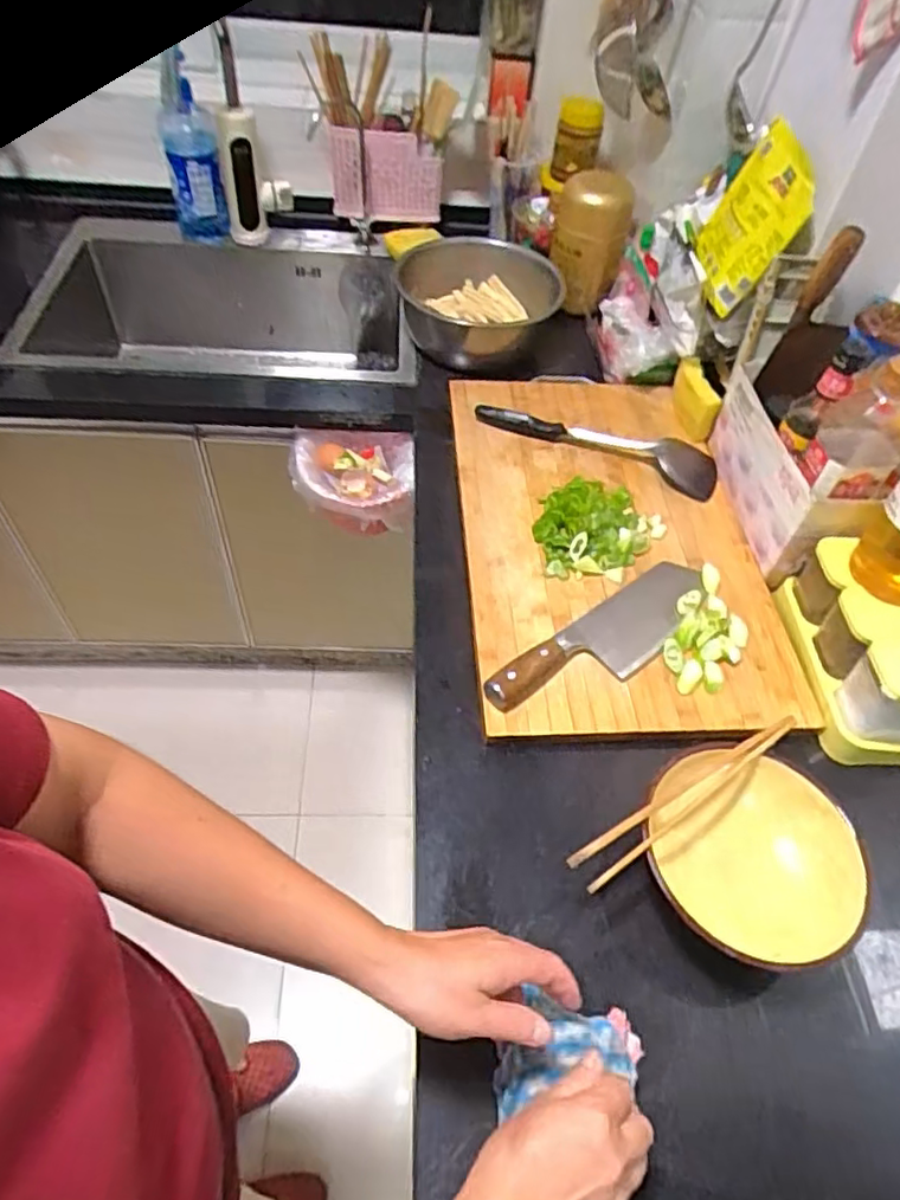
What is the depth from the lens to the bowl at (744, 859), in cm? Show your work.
Opposite edges: (763, 756), (763, 968)
True span across the line of sight ~ 18.0 cm
Apparent span = 968 - 756 = 212 px
Focal length ~ 720 px
Depth = focal length * true span / apparent span = 720 * 18.0 / 212 = 61.1 cm
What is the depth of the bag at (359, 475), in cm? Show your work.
Opposite edges: (292, 482), (414, 482)
True span across the line of sight ~ 17.6 cm
Apparent span = 414 - 292 = 122 px
Depth = focal length * true span / apparent span = 720 * 17.6 / 122 = 103.9 cm
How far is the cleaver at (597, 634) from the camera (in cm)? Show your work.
Opposite edges: (496, 709), (702, 572)
True span across the line of sight ~ 25.6 cm
Apparent span = sqrt((702 - 496)**2 + (709 - 572)**2) = 247 px
Depth = focal length * true span / apparent span = 720 * 25.6 / 247 = 74.6 cm
